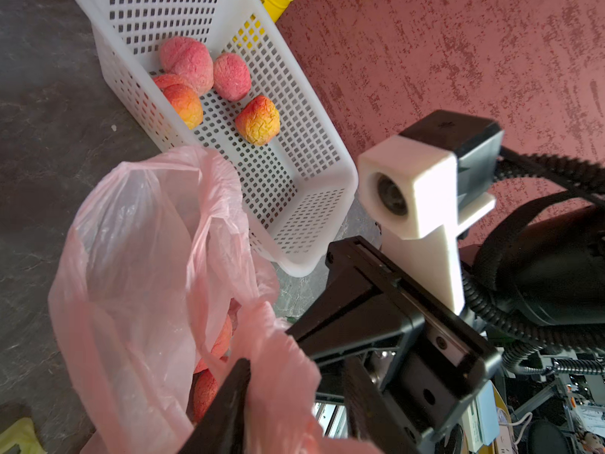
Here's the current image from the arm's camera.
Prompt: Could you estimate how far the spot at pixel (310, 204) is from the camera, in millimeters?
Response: 442 millimeters

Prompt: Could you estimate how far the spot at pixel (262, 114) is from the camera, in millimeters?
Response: 378 millimeters

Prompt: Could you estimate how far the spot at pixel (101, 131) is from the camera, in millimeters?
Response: 276 millimeters

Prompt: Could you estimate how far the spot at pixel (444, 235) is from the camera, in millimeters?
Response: 104 millimeters

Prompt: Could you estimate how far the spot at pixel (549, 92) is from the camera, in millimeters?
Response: 482 millimeters

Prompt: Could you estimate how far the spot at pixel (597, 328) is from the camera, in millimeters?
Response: 131 millimeters

